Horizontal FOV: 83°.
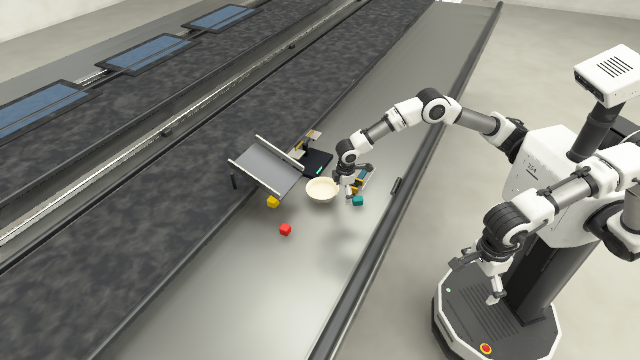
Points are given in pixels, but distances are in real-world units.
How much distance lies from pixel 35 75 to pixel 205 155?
163.9cm

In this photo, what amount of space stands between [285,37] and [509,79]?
267.0 centimetres

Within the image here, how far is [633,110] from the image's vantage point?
3502 millimetres

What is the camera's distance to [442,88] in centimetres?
215.2

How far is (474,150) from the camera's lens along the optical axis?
10.100 ft

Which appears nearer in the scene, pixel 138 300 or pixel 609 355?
pixel 138 300

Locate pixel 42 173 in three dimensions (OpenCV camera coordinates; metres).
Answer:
(-1.174, -0.027, 1.527)

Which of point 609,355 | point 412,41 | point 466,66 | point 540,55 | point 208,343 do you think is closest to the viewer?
point 208,343

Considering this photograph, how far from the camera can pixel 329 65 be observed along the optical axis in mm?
2298

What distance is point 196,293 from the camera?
1174mm

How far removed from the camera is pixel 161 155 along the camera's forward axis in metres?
1.641

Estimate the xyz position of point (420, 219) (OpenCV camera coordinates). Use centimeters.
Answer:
(70.0, 27.5, 251.4)

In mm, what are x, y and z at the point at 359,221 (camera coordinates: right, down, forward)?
(152, 160, 1391)

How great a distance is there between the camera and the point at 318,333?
1.073m

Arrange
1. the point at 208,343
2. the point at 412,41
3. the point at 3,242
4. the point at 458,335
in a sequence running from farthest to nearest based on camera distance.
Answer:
1. the point at 412,41
2. the point at 458,335
3. the point at 3,242
4. the point at 208,343

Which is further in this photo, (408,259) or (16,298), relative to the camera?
(408,259)

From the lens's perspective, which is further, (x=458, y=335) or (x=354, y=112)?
(x=354, y=112)

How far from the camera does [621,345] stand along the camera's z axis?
185.9 cm

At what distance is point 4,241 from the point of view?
1321 mm

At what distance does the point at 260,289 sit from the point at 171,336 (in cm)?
28.9

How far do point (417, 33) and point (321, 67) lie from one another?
100.7 cm

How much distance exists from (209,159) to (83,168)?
0.593m

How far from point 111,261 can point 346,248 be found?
80.1 cm
